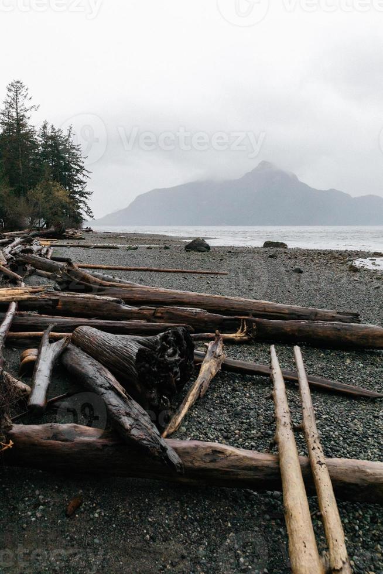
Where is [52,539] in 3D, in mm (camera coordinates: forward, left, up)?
(2318, 947, -1717)

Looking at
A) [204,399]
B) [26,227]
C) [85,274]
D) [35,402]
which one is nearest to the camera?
[35,402]

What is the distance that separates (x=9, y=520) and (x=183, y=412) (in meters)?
1.71

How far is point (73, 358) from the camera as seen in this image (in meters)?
4.11

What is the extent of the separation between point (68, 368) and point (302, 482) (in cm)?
286

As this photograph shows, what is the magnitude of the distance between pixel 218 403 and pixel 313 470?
154cm

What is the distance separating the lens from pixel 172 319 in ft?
18.9

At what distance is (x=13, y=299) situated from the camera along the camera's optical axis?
5.80 m

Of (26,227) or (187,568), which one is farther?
(26,227)

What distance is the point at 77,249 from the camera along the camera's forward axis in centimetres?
2256

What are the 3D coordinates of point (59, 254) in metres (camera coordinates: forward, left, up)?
(18.81, 7.30, 1.80)

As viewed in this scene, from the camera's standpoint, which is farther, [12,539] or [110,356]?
[110,356]

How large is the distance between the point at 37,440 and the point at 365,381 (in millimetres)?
4342

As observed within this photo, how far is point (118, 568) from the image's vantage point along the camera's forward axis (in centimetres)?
217

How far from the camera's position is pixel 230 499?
106 inches

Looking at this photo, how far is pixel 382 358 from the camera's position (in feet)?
18.9

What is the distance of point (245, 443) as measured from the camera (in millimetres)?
3268

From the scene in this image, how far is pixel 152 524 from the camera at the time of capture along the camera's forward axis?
2477 mm

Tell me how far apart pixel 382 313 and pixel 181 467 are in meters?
7.73

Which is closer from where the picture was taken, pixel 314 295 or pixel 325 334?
pixel 325 334

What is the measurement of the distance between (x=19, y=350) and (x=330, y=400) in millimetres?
4352

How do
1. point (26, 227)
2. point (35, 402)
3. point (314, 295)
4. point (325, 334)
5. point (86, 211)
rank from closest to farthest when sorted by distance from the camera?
point (35, 402) < point (325, 334) < point (314, 295) < point (26, 227) < point (86, 211)

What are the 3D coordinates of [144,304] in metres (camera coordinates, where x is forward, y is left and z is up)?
(6.89, 0.95, -0.36)
